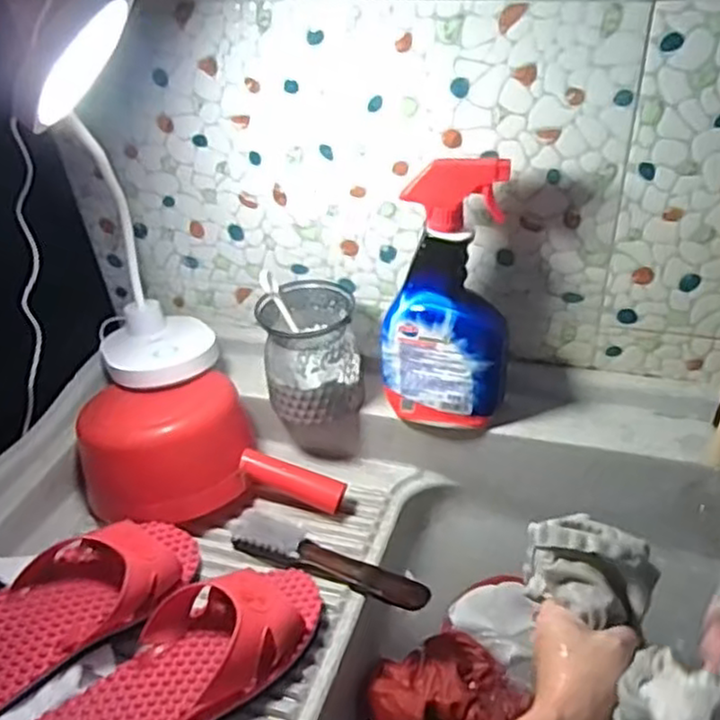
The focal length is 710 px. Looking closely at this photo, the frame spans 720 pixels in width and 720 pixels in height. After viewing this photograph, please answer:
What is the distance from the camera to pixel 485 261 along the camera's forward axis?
730mm

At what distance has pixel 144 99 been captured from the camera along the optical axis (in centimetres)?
72.8

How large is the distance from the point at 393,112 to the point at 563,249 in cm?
20.8

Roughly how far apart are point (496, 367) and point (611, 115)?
253mm

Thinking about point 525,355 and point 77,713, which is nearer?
point 77,713

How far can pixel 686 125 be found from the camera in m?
0.595

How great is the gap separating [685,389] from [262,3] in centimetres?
56.0

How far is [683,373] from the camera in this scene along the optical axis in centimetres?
73.6

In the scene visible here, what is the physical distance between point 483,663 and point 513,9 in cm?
57.8

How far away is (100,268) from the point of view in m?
0.895

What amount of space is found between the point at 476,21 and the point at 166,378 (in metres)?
0.460

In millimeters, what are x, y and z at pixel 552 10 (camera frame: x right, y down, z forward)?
(155, -279, 578)

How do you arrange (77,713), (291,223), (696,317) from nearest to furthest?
(77,713), (696,317), (291,223)

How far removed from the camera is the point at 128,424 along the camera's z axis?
2.361 feet

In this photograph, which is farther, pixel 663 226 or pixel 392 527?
pixel 392 527

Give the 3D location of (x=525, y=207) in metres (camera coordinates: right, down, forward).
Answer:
(0.159, -0.144, 0.679)

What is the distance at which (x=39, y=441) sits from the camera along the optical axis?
76.1 centimetres

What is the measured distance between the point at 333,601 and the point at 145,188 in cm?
49.1

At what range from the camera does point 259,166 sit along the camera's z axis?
74.4 centimetres

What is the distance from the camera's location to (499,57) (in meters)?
0.611

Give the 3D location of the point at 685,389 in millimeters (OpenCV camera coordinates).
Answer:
(345, 31, 739)

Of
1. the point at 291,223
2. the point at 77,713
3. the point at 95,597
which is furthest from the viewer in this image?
the point at 291,223

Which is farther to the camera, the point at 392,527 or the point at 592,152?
the point at 392,527
